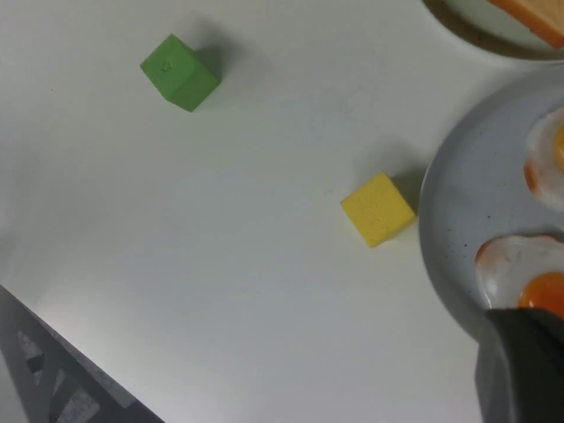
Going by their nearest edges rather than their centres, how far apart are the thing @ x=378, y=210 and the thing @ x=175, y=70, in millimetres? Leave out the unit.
143

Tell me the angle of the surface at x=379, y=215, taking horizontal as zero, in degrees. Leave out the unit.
1

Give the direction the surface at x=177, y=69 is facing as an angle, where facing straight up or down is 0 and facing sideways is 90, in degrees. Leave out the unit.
17

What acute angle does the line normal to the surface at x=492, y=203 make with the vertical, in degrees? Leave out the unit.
1

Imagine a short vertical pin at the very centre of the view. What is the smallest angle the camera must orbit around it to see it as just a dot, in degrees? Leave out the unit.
21

